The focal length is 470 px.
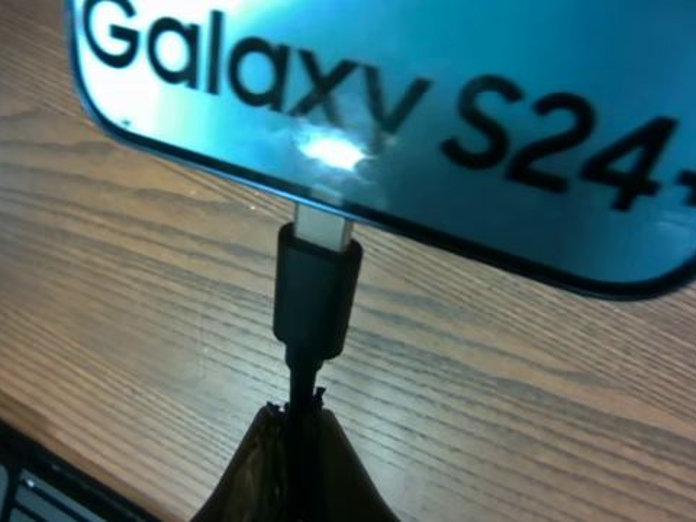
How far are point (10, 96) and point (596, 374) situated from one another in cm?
32.3

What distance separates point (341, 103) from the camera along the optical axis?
53 mm

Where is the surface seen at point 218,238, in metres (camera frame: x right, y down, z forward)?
(-0.066, -0.011, 0.233)

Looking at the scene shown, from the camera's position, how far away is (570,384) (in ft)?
0.711

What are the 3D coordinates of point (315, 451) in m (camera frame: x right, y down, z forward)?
(-0.005, 0.031, 0.076)

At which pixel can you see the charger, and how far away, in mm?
(319, 283), 79 mm

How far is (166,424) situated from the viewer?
265 millimetres

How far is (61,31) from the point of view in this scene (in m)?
0.226

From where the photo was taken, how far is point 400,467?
9.52 inches

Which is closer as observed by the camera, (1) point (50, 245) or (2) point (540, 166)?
(2) point (540, 166)

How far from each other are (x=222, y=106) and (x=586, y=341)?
0.662 feet

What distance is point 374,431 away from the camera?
0.787 feet

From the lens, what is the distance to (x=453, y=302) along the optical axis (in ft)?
0.716

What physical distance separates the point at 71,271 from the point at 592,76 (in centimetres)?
27.7

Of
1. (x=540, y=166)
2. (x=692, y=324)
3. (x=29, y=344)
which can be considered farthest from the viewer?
(x=29, y=344)

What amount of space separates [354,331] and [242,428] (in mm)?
88

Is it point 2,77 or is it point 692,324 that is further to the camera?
point 2,77

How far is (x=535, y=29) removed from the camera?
4.6cm
